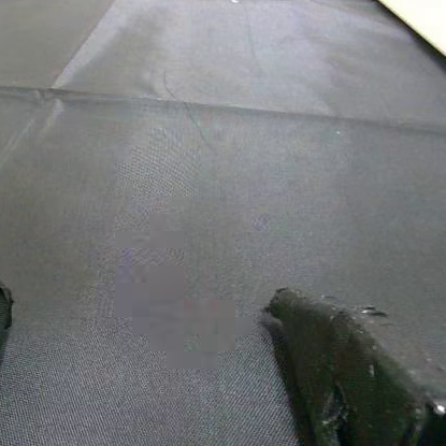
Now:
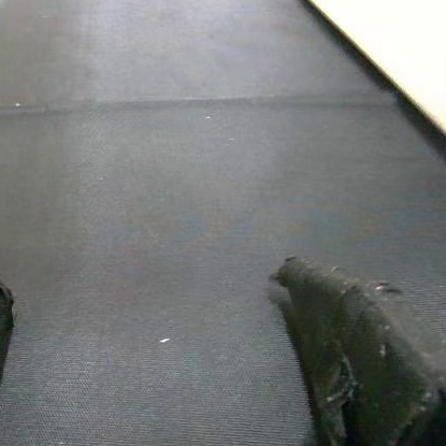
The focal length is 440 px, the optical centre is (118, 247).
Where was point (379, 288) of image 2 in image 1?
on the gripper
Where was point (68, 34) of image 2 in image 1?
[191, 47]
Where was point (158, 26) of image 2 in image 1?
[275, 50]
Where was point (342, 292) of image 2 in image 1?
on the gripper
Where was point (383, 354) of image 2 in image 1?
on the gripper
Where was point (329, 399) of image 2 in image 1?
on the gripper
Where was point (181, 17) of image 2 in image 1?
[296, 45]
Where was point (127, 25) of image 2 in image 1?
[246, 46]
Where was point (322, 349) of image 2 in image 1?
on the gripper
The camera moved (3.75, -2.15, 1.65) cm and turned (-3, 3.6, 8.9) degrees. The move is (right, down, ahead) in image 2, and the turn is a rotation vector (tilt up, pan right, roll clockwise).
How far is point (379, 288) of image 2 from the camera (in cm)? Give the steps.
In image 1: it moves with the camera, so can't triangulate
Estimated depth ≈ 7.4 cm
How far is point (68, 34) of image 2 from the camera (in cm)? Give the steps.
In image 1: (191, 47)
Lens distortion: small
Corrected for the turn = (191, 47) rotated by (3, -3.6, -8.9) degrees = (130, 13)
Shift in x = 130 − 68 = 62 px
Pixels from centre = 130 − 118 = 12 px
Depth = (focal length × move right − pixels from centre × move ahead) ÷ shift = (440 × 3.75 − 12 × 1.65) ÷ 62 = (1650 − 19.8) ÷ 62 = 1630.2 ÷ 62 = 26.3 cm
